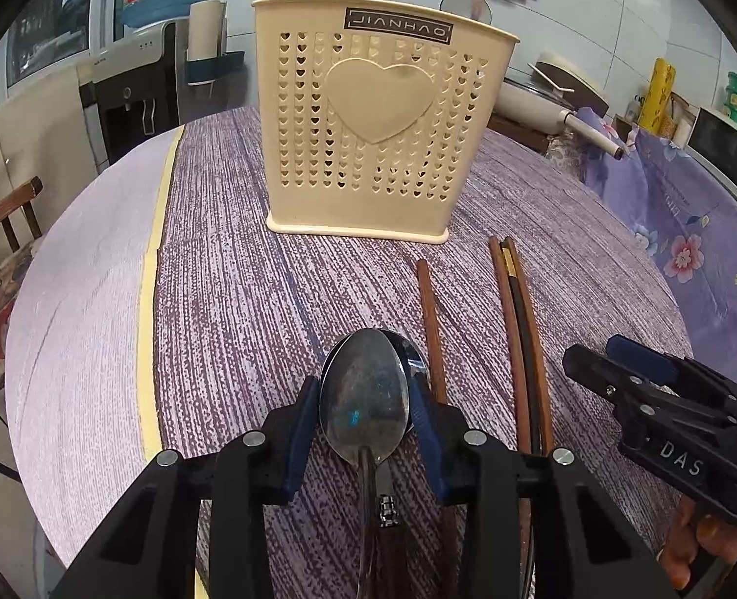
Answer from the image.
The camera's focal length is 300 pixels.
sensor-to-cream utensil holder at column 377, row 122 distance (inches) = 5.6
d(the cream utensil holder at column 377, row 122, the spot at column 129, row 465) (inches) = 8.3
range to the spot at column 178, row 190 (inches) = 9.0
